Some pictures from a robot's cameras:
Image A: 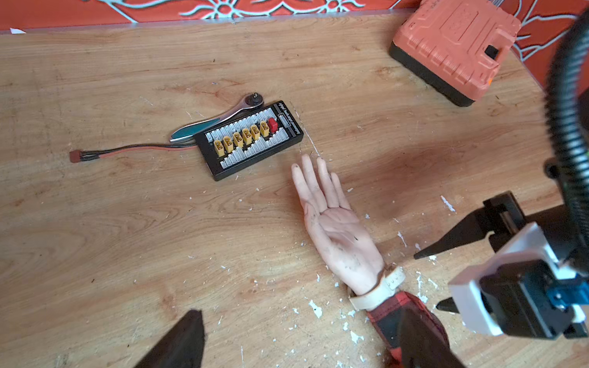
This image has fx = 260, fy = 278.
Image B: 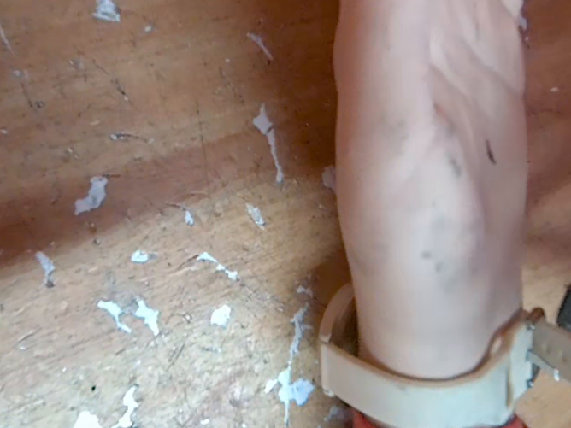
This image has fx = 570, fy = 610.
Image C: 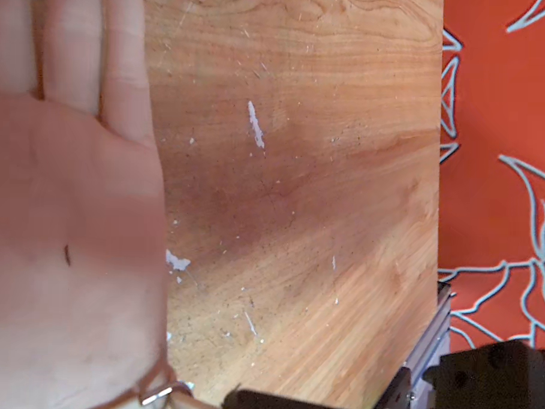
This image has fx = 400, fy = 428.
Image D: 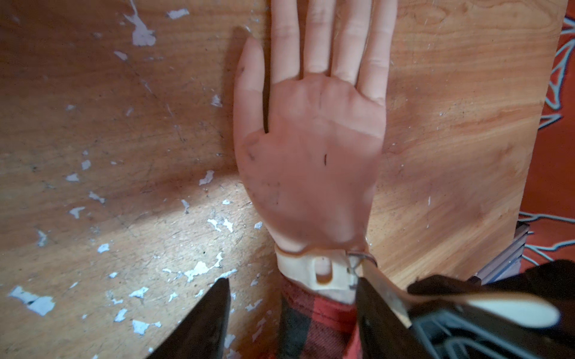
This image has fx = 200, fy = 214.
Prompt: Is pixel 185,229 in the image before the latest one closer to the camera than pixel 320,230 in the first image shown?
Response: yes

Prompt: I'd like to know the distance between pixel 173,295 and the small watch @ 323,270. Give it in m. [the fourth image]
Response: 0.102 m

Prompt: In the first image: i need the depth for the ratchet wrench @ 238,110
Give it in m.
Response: 0.407 m

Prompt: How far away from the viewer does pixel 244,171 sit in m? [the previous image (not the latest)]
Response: 0.243 m

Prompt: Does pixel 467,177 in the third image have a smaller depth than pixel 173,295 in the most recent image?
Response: no

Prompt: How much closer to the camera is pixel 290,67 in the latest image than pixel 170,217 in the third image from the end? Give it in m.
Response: 0.031 m

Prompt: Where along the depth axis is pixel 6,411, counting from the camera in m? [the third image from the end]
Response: 0.142 m

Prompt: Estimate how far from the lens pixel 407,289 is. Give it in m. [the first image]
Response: 0.342 m

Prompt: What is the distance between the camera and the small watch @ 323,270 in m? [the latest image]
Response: 0.123 m

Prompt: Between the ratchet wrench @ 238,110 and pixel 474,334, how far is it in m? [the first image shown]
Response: 0.433 m

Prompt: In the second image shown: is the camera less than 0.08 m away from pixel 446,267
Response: no

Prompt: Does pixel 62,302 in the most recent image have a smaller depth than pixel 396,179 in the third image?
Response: yes

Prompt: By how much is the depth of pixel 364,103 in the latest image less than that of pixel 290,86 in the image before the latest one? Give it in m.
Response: 0.145 m

